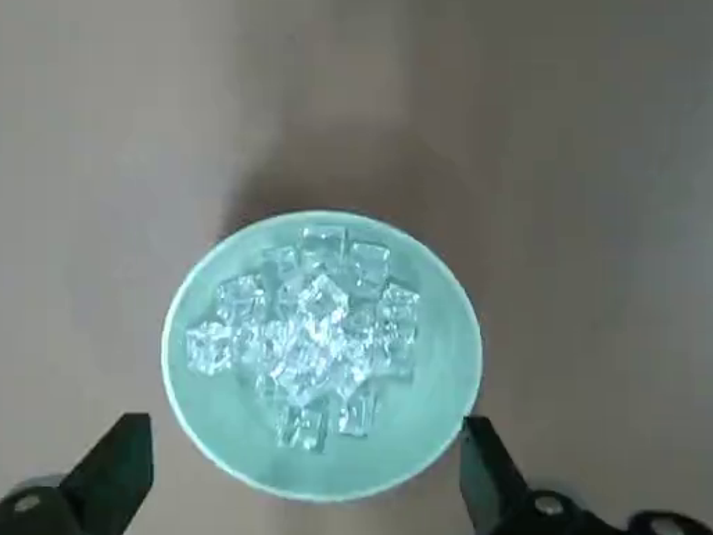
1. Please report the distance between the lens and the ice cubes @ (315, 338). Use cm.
Maybe 26 cm.
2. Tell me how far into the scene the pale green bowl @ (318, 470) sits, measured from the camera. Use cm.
That's 27 cm.
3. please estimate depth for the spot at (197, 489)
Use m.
The spot at (197, 489) sits about 0.30 m away.
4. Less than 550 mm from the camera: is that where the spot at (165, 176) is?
yes
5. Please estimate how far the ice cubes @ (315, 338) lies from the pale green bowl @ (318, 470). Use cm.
Roughly 7 cm in a straight line.
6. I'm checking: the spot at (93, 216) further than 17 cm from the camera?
yes
